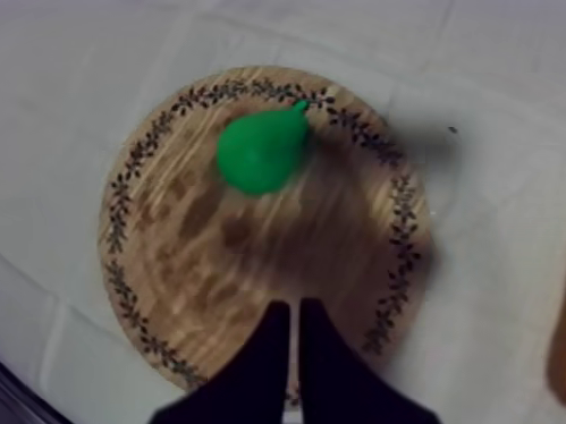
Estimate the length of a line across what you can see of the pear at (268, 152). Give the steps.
Actual span ≈ 6.6 cm
Edges: (257, 113), (279, 191)
Span in pixels = √((279 − 257)² + (191 − 113)²) = 81 px
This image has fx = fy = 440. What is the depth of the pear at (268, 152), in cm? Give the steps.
Distance from the camera = focal length × actual span ÷ span in pixels = 440 × 6.6 ÷ 81 = 35.9 cm
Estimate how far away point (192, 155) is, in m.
0.40
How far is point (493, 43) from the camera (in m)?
0.36
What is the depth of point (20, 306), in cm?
42.7
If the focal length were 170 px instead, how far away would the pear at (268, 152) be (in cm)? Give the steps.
Distance from the camera = focal length × actual span ÷ span in pixels = 170 × 6.6 ÷ 81 = 13.9 cm
